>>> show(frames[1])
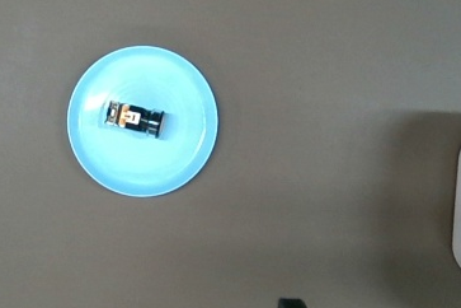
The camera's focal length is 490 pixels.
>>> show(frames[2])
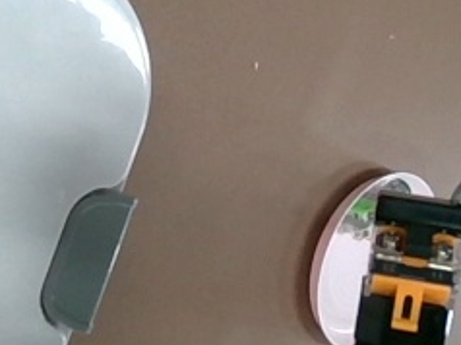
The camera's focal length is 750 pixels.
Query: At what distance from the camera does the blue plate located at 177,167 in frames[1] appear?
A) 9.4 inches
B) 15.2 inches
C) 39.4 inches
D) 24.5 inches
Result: D) 24.5 inches
